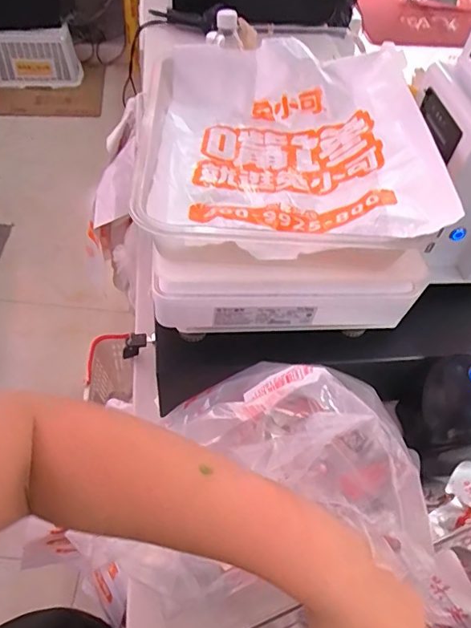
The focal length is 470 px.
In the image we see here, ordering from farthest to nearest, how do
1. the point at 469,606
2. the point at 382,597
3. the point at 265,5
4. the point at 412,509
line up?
the point at 265,5 → the point at 469,606 → the point at 412,509 → the point at 382,597

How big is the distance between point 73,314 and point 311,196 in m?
1.19

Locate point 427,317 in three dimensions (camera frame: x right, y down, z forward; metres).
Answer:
(0.220, 0.004, 0.547)

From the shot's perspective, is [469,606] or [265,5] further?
[265,5]

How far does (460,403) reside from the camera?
0.46 metres

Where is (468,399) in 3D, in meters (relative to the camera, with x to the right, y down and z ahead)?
(0.225, 0.082, 0.458)

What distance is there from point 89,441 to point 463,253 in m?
0.48

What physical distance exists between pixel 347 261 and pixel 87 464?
0.898ft

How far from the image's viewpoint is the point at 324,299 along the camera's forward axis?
448mm

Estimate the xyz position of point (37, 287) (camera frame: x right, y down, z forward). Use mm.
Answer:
(-652, -87, 1540)

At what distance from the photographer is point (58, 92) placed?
84.00 inches

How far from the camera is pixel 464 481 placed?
508 mm

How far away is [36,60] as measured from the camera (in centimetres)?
204.9

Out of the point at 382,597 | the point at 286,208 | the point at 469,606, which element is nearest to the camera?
the point at 382,597

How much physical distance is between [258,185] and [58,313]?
1183 mm

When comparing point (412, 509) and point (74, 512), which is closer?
point (74, 512)

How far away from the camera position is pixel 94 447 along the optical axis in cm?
26.9

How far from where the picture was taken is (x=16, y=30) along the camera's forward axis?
2209 mm

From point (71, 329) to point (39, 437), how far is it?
125.5 centimetres

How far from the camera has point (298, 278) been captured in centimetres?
42.3

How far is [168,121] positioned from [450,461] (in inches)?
18.93

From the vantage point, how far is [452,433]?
1.514ft

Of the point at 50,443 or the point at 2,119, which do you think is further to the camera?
the point at 2,119
